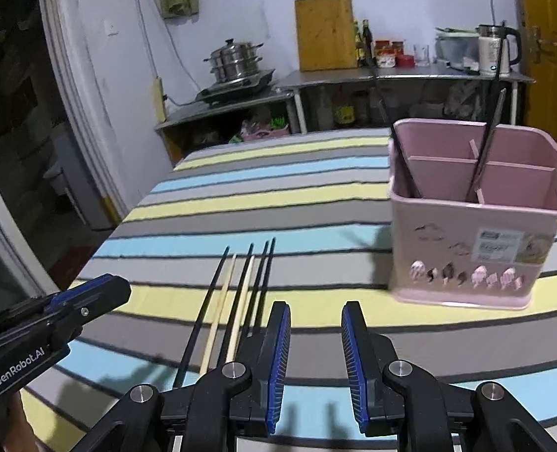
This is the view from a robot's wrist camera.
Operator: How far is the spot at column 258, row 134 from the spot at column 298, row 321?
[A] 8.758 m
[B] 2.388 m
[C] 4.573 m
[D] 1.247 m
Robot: [D]
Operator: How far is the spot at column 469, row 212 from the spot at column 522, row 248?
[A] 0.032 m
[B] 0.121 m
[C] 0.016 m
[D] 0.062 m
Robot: [D]
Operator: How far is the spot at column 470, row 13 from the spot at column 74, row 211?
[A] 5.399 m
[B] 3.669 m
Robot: [B]
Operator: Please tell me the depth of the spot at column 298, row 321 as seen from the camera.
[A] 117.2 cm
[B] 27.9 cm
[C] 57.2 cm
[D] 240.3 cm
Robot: [B]
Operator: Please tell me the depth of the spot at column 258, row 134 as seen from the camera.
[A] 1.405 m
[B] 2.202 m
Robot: [A]
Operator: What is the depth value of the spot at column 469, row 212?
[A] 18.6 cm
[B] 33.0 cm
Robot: [A]
